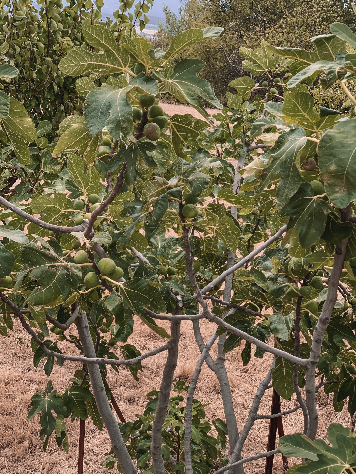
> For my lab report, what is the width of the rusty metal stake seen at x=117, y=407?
Close to 0.03 metres.
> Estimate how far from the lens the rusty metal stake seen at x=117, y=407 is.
Its depth is about 4.15 metres.
